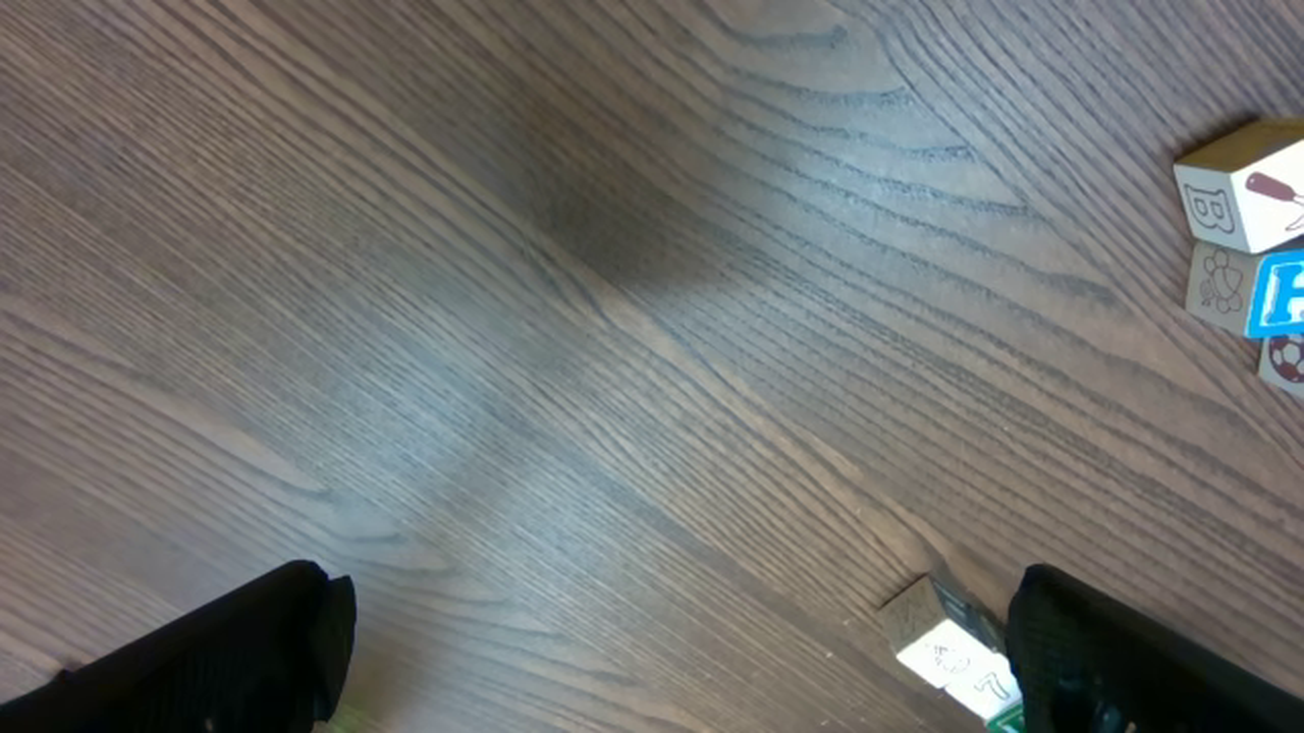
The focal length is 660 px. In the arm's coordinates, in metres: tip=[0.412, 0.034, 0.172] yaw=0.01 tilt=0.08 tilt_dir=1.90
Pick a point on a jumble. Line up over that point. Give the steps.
Jumble: pixel (1243, 204)
Spot straight below the gripper: (664, 285)
Error right in the picture ~ 0.184 m
Error up in the picture ~ 0.039 m
Picture right, in the arm's axes = (cos(yaw), sin(yaw)) = (cos(0.01), sin(0.01)) = (1.000, 0.010)
Picture up, in the arm's axes = (-sin(yaw), cos(yaw)) = (-0.010, 1.000)
Move = error right * picture right + error up * picture up = 0.184 * (1.000, 0.010) + 0.039 * (-0.010, 1.000) = (0.184, 0.041) m
Target = tip + move = (0.412, 0.034) + (0.184, 0.041) = (0.596, 0.075) m
Length of the move = sqrt(0.184**2 + 0.041**2) = 0.189 m
Lined up before the move (within 0.02 m)? 0.189 >= 0.02, so no
